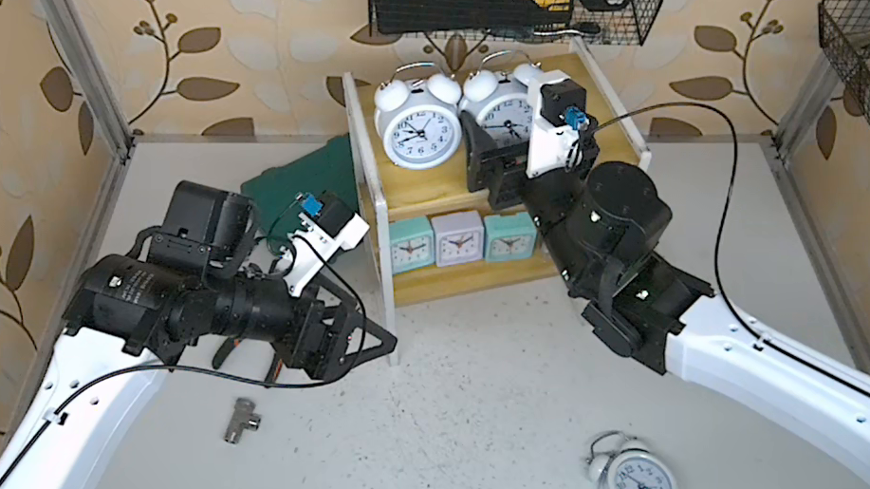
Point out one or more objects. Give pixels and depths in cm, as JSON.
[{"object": "teal square alarm clock", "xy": [410, 239], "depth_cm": 83.7}, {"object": "white square alarm clock", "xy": [457, 237], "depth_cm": 84.7}, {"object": "metal pipe fitting", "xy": [245, 416], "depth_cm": 89.8}, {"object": "green plastic case", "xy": [270, 196], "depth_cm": 111.0}]
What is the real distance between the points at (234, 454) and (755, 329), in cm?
64.3
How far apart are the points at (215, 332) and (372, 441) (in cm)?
39.6
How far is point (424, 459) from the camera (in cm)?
88.0
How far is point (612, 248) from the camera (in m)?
0.556
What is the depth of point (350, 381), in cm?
94.5
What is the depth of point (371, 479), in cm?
86.3
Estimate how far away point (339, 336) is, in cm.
58.7
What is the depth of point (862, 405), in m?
0.466
